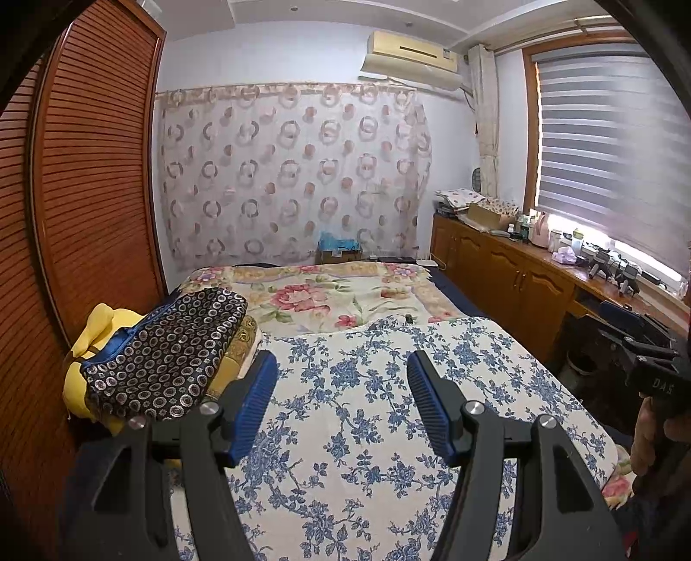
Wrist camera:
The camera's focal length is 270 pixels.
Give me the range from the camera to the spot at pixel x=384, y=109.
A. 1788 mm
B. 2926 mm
A
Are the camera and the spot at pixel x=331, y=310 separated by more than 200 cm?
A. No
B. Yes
A
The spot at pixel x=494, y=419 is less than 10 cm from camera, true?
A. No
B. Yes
B
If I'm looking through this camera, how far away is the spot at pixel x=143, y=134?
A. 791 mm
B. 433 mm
A
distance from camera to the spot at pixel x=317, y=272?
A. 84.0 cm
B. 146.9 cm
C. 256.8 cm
B
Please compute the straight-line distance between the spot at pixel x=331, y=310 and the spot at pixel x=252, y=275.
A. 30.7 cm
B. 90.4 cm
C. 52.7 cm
C
